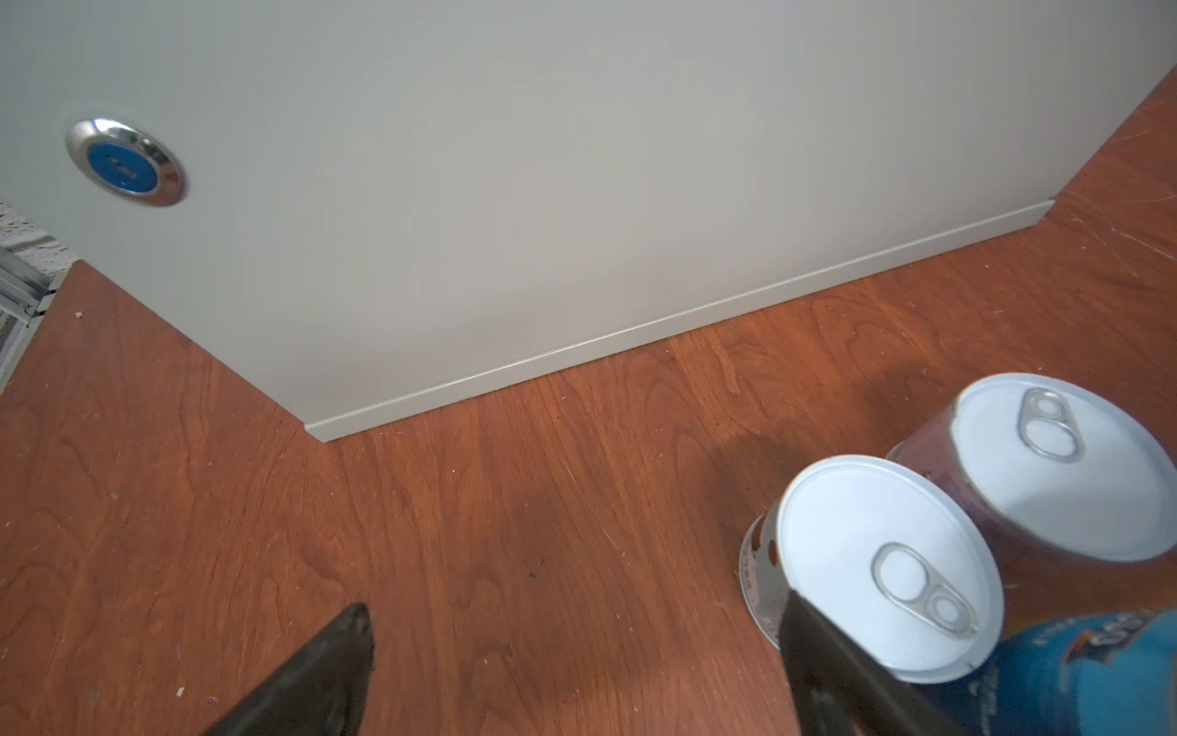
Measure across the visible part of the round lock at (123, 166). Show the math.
Actual size ≈ 2.3 cm
Edges: (113, 192), (139, 130)
Size in pixels = √((139 - 113)² + (192 - 130)²) = 67 px
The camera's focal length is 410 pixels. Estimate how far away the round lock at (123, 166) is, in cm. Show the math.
Distance = focal length · actual size / size in pixels = 410 · 2.3 / 67 = 14.1 cm
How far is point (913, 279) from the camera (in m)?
0.294
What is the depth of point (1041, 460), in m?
0.168
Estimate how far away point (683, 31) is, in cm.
15.0
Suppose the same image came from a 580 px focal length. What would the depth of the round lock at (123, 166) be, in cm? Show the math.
Distance = focal length · actual size / size in pixels = 580 · 2.3 / 67 = 19.9 cm
